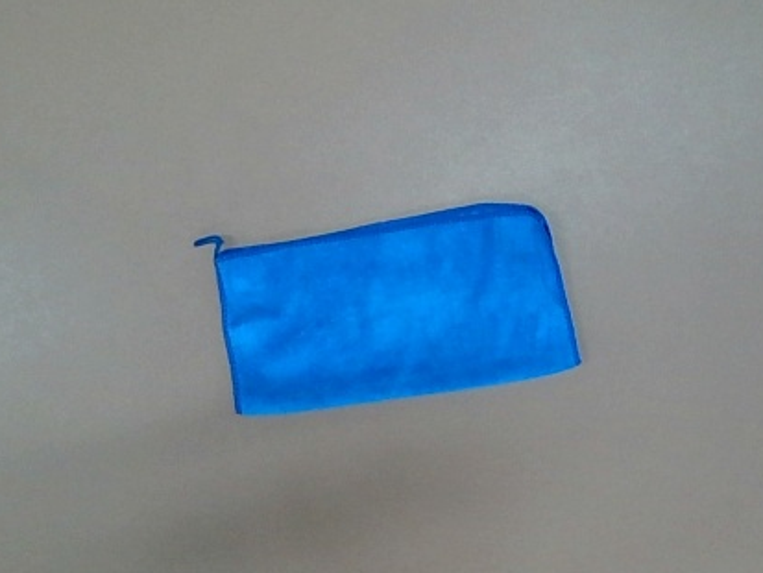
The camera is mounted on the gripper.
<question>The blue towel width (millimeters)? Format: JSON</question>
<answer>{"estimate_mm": 148}</answer>
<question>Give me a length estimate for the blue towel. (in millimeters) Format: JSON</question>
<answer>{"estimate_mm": 293}</answer>
